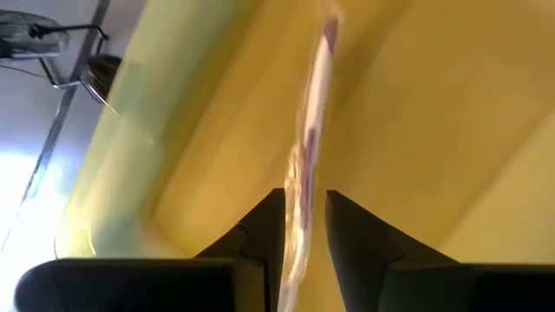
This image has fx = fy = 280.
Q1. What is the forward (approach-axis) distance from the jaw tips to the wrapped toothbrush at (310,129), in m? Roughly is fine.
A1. 0.06 meters

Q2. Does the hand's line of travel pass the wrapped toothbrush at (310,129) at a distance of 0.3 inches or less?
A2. no

